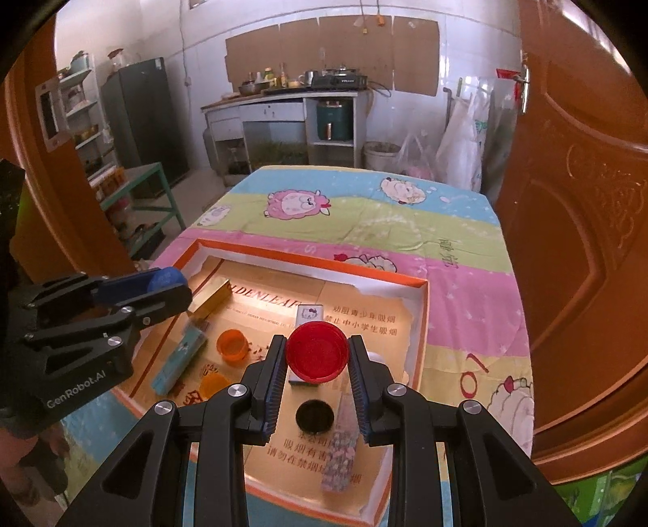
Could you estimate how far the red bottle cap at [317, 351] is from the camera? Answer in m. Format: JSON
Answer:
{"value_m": 0.114}
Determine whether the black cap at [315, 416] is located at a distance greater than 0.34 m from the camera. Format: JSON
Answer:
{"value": false}
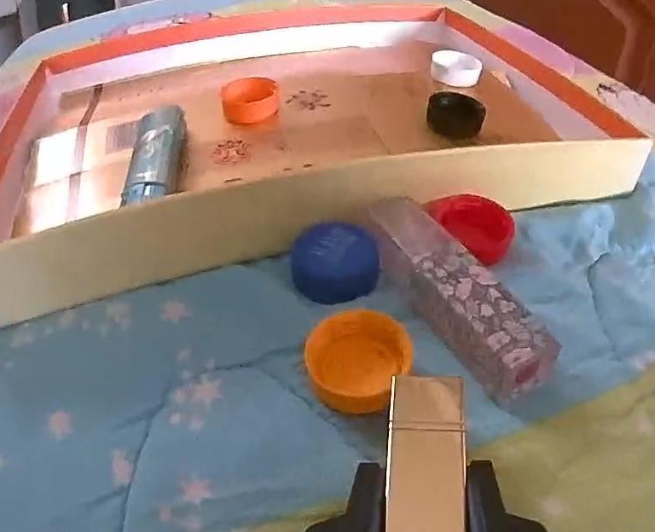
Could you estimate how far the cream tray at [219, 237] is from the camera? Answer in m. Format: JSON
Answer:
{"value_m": 0.177}
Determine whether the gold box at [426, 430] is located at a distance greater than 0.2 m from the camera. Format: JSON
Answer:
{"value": false}
